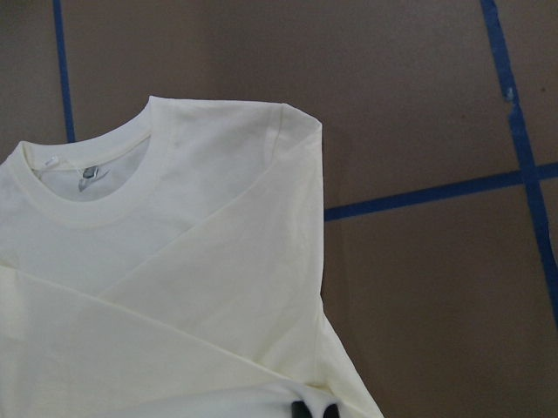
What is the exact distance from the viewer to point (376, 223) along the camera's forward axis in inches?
12.44

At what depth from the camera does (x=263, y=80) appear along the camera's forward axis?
355 millimetres

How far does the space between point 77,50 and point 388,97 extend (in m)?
0.325

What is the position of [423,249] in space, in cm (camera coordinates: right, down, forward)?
(10.8, 3.2, 30.4)

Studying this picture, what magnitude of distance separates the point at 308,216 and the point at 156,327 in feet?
0.564

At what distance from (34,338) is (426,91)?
436 mm

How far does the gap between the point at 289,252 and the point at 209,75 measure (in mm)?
180

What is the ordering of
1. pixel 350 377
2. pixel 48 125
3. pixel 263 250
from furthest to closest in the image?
1. pixel 48 125
2. pixel 263 250
3. pixel 350 377

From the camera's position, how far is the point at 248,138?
35.4 centimetres

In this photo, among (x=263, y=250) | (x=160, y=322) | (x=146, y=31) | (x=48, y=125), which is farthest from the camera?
(x=48, y=125)

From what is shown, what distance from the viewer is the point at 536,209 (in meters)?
0.283

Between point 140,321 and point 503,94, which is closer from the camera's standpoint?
point 503,94

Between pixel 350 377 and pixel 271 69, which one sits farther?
pixel 271 69

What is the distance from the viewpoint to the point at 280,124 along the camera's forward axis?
0.345 meters

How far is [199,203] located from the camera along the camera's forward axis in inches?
14.20

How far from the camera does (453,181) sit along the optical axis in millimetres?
301

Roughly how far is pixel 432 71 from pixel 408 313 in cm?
18.6

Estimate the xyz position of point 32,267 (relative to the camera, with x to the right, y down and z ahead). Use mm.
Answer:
(-253, 62, 412)

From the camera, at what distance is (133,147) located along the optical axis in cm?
38.9

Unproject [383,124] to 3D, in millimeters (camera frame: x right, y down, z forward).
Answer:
(82, -66, 320)

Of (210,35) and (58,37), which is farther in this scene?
(58,37)

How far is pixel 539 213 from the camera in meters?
0.282

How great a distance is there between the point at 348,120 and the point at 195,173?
14.3cm
